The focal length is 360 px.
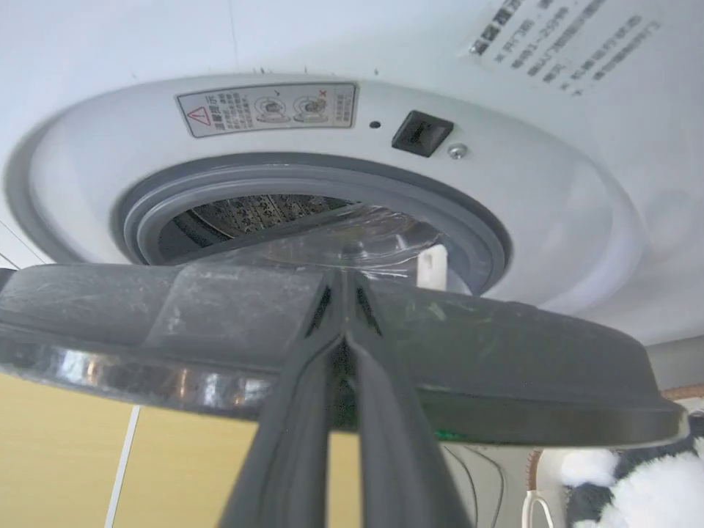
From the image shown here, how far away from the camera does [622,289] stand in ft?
0.953

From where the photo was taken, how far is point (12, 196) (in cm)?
21.6

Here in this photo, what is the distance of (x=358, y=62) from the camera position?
0.377 ft

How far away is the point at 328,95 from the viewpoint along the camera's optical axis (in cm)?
15.0

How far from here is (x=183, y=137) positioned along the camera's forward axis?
17.5cm

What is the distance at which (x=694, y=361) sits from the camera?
0.423 metres

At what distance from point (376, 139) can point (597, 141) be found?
0.092m

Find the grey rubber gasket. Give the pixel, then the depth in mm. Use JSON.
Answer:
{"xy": [455, 213], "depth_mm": 230}

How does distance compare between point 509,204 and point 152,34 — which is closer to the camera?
point 152,34

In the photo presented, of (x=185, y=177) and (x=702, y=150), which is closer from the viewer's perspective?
(x=702, y=150)

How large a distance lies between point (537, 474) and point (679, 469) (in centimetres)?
16.5

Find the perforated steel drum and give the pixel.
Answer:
(251, 213)

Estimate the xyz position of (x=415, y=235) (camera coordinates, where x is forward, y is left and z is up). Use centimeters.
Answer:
(29.5, -5.2, 2.3)

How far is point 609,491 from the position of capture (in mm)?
391

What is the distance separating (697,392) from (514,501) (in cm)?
48.5

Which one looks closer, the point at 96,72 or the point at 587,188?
the point at 96,72

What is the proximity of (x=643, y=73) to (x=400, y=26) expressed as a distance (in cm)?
8.1

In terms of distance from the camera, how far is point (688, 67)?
0.113m

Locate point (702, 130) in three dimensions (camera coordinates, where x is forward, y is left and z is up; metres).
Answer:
(0.137, -0.135, 0.051)
